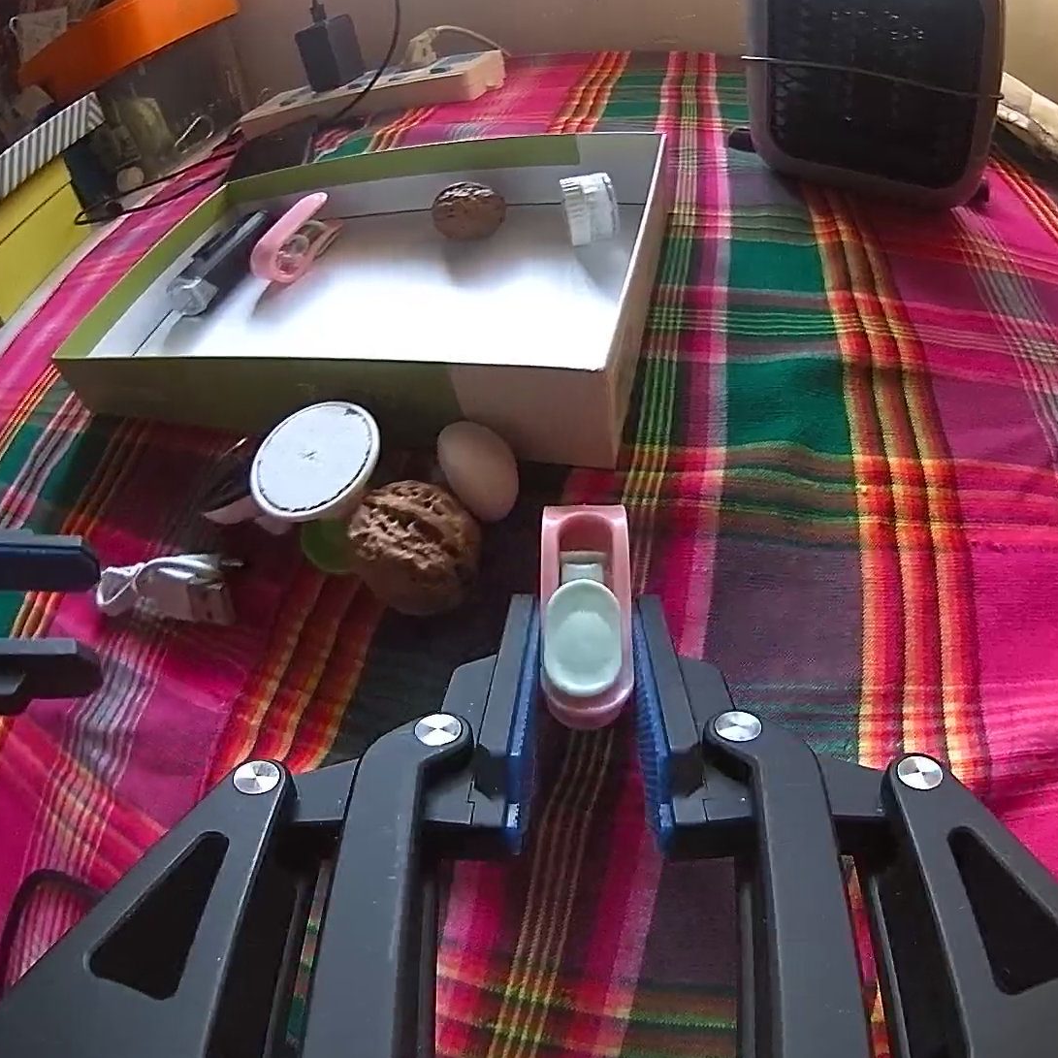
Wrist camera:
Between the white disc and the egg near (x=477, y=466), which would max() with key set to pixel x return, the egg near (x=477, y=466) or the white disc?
the egg
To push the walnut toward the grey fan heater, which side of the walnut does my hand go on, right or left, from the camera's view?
left
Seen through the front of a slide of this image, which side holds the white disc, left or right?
left
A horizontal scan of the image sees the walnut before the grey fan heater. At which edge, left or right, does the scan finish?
right
